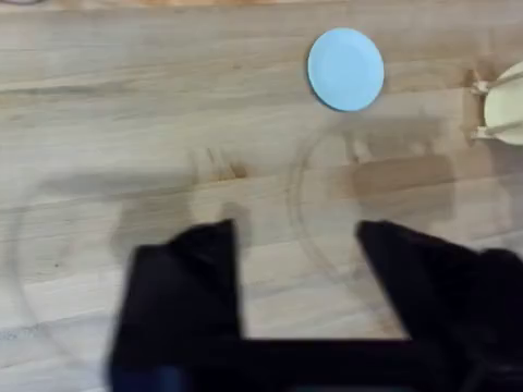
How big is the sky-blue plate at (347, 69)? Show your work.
Actual size ≈ 11.7 cm
Edges: (344, 27), (344, 111)
Size in pixels = 111 - 27 = 84 px
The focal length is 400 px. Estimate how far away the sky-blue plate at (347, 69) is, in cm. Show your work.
Depth = focal length · actual size / size in pixels = 400 · 11.7 / 84 = 55.7 cm
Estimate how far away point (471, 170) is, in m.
0.593
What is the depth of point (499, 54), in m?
0.609
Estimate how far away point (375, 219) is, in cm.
55.7
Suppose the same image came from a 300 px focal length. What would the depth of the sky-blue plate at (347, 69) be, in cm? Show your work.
Depth = focal length · actual size / size in pixels = 300 · 11.7 / 84 = 41.8 cm
